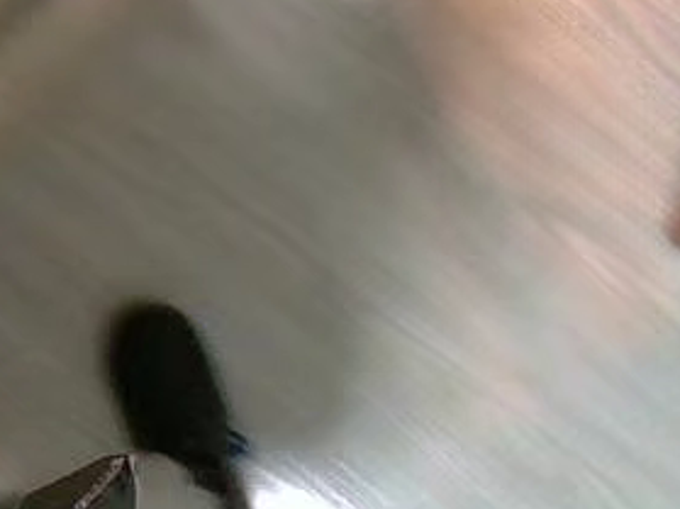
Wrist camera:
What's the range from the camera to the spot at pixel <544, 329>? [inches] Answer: 26.0
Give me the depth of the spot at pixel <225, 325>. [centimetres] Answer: 67.6
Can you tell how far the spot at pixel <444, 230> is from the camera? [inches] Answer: 26.4
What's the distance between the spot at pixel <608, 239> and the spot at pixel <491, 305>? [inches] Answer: 3.5
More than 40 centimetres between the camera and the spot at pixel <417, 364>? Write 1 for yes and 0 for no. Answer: 1
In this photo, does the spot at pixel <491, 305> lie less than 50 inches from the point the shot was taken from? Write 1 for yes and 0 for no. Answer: 1
